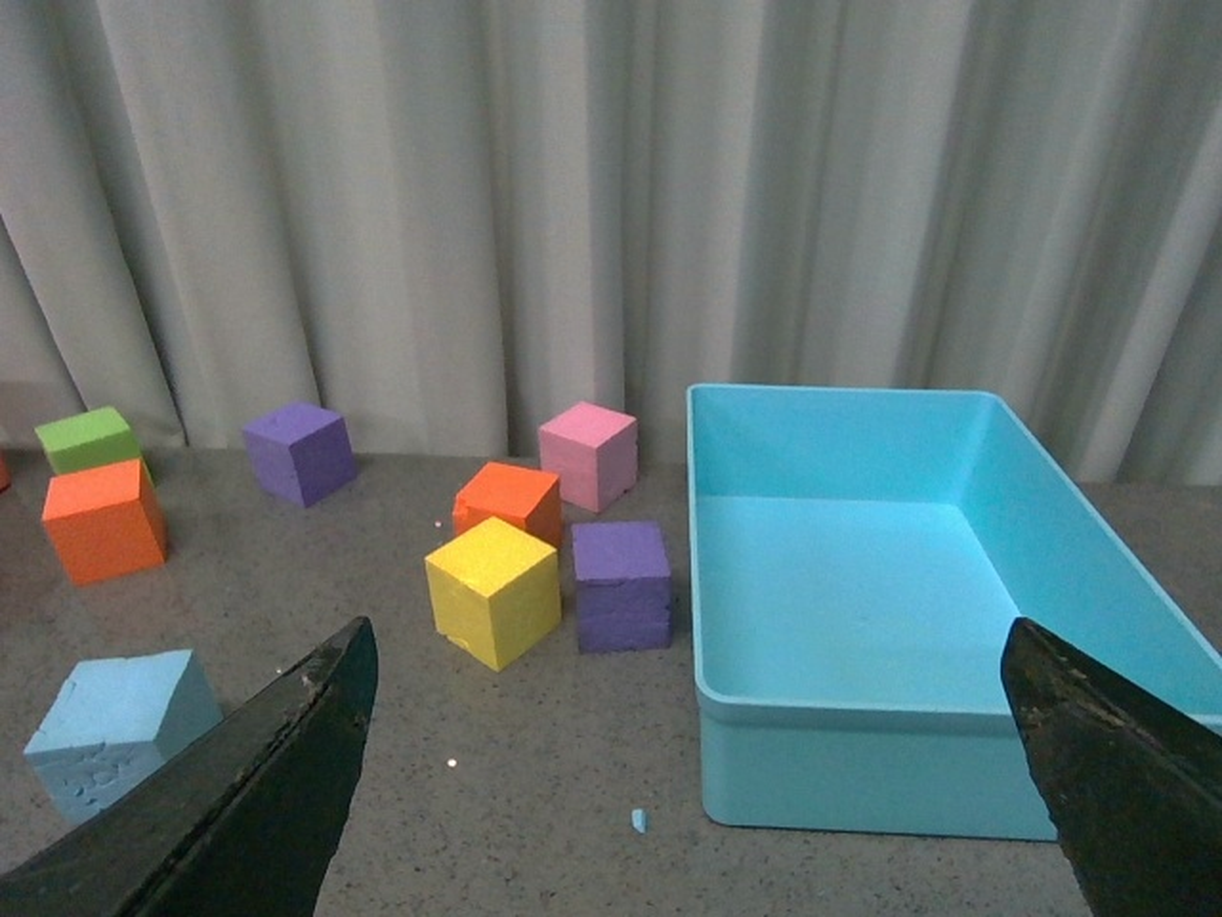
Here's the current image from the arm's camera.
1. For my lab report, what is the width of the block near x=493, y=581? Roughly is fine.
~0.09 metres
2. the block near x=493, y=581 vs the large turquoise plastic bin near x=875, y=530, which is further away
the large turquoise plastic bin
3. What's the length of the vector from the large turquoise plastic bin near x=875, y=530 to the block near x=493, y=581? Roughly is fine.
~0.32 metres
